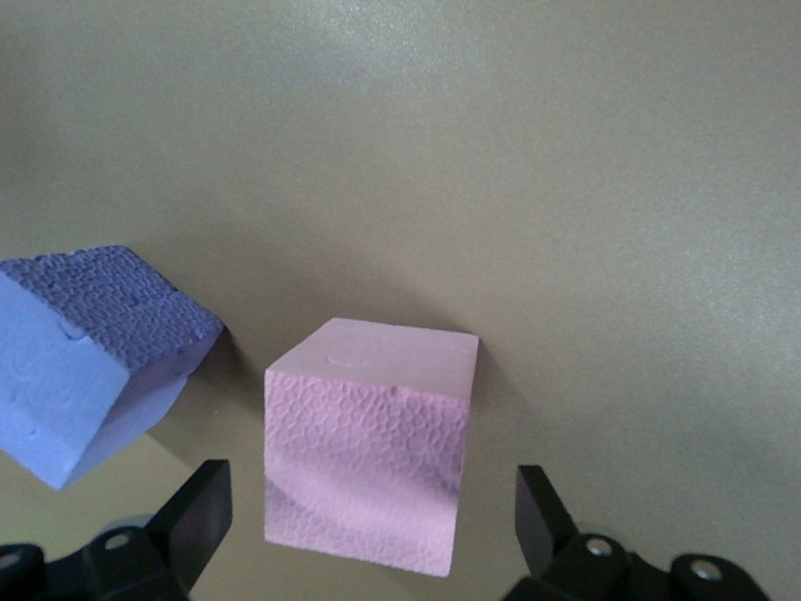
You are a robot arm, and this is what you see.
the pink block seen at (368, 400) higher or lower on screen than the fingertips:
Higher.
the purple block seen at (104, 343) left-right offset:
Left by 8.7 centimeters.
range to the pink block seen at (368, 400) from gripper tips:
4.6 centimeters.
